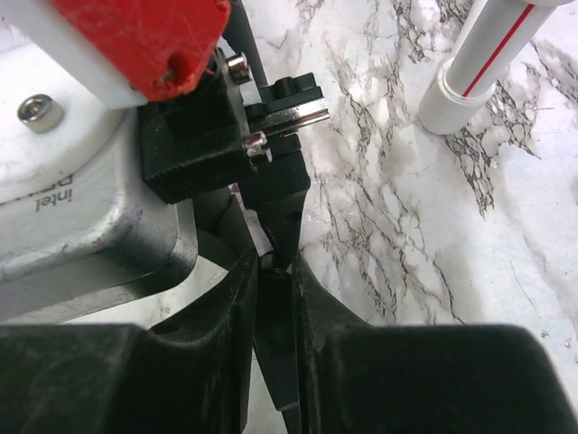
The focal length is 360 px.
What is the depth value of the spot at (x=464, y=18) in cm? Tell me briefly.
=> About 26.8 cm from the camera.
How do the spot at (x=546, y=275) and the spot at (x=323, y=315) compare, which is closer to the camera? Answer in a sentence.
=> The spot at (x=323, y=315) is the nearer one.
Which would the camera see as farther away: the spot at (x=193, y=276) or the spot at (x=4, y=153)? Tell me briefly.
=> Farther: the spot at (x=193, y=276)
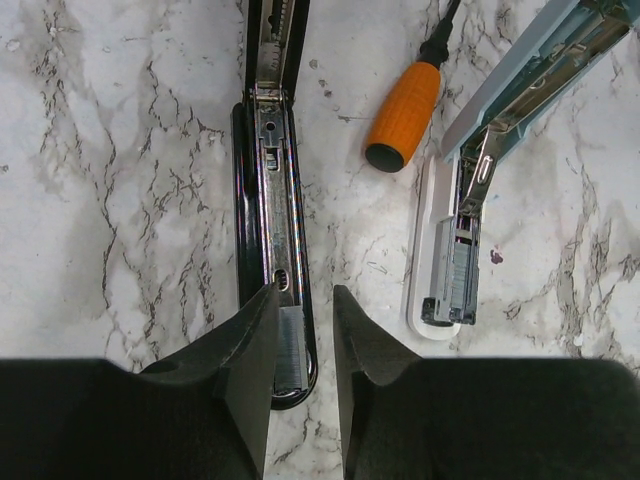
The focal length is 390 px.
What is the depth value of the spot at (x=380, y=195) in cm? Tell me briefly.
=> About 22.1 cm from the camera.
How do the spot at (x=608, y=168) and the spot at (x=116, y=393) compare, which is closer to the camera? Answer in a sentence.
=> The spot at (x=116, y=393) is the nearer one.
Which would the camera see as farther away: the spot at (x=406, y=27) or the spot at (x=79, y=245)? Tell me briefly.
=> Farther: the spot at (x=406, y=27)
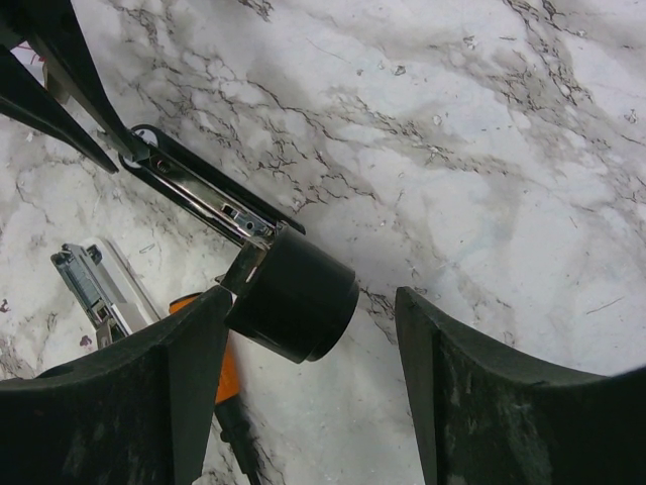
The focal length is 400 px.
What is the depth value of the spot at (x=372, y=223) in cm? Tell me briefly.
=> About 23.7 cm from the camera.
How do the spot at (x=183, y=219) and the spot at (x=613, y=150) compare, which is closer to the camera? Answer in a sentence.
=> The spot at (x=613, y=150) is the nearer one.
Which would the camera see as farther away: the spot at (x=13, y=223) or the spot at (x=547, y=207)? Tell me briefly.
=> Farther: the spot at (x=13, y=223)
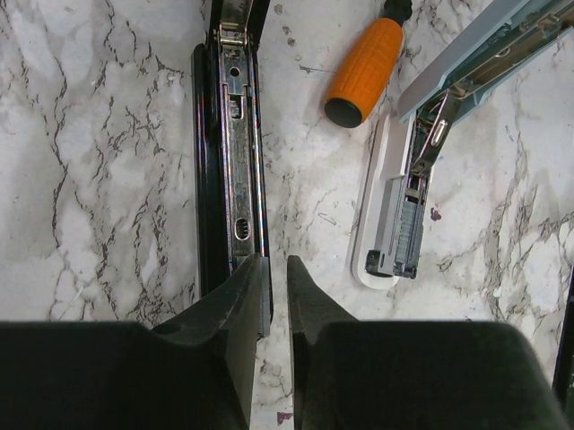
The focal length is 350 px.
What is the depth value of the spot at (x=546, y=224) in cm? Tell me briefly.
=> About 26.2 cm from the camera.
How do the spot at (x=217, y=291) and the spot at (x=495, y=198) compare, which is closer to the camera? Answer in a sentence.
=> The spot at (x=217, y=291) is the nearer one.
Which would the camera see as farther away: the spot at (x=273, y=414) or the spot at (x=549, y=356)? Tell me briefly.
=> Farther: the spot at (x=549, y=356)
